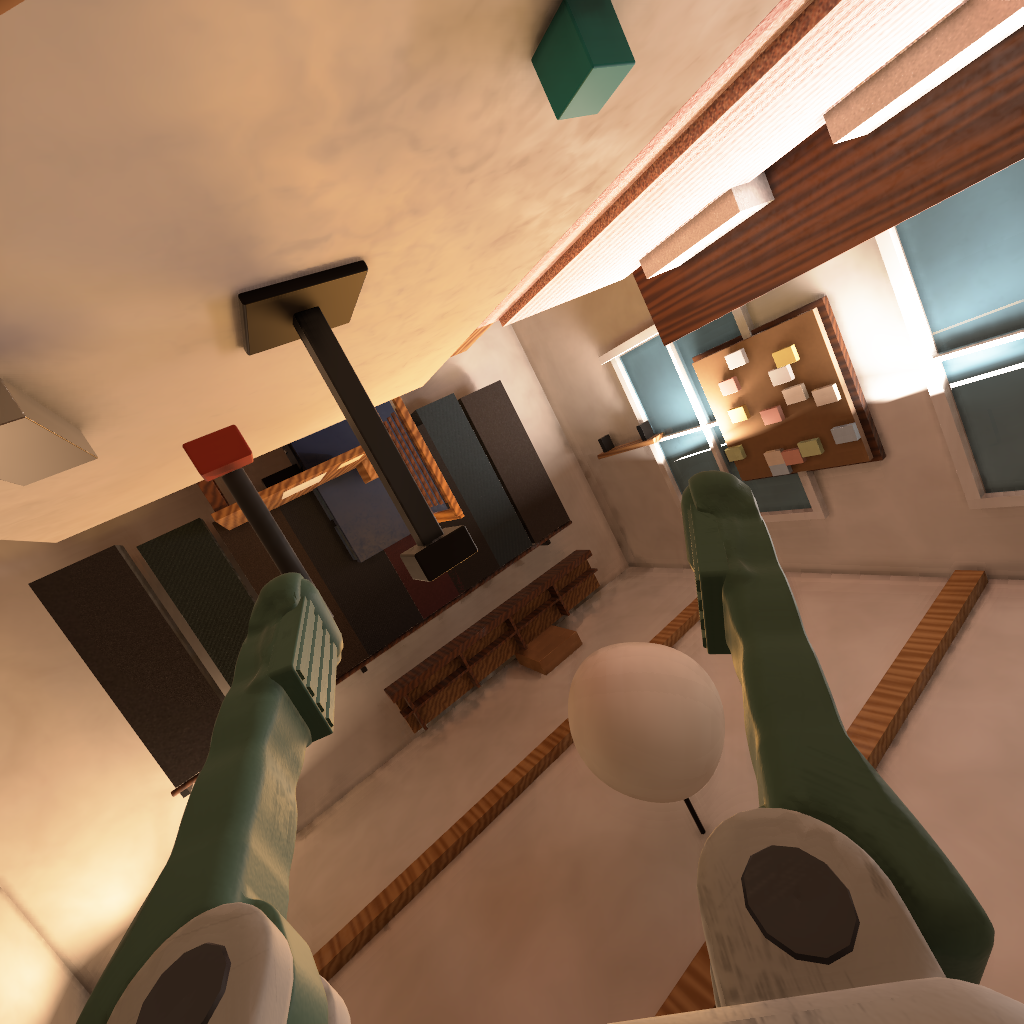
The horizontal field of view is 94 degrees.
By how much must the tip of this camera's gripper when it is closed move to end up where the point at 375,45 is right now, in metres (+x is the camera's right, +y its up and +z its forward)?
(-0.050, 0.196, 0.049)

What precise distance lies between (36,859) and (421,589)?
2.677 metres

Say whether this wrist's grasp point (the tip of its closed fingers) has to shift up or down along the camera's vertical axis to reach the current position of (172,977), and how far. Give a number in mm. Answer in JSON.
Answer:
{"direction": "down", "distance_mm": 36}

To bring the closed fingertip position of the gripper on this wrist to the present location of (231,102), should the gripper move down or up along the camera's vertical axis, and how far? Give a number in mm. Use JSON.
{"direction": "up", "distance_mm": 168}

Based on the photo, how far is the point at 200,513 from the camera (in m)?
3.289

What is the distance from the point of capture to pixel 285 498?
9.397ft

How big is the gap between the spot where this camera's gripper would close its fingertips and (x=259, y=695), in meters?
0.065

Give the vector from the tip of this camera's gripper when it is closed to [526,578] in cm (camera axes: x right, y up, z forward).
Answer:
(13.8, -60.3, 428.2)

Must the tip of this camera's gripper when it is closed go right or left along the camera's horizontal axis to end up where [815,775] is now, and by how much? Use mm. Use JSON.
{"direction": "right", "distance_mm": 39}

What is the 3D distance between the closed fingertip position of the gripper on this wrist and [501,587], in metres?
4.212

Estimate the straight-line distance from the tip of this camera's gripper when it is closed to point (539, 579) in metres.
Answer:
4.188

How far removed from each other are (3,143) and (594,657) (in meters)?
1.931

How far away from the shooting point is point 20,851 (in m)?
2.756

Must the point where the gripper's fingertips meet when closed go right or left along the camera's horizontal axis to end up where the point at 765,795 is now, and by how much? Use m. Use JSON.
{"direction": "right", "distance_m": 0.034}

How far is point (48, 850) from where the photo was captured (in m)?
2.810

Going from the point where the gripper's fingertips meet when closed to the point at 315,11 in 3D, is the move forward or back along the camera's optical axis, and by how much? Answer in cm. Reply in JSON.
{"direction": "forward", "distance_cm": 2.6}

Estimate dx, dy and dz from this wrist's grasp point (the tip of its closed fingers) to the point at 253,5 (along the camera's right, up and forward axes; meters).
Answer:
(-0.078, 0.175, 0.015)

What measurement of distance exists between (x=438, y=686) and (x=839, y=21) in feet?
12.516

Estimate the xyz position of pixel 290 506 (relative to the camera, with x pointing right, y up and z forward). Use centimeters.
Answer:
(-149.8, 3.7, 321.5)

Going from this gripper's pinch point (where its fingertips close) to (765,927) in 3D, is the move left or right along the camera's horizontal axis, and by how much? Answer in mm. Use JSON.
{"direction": "right", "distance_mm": 26}
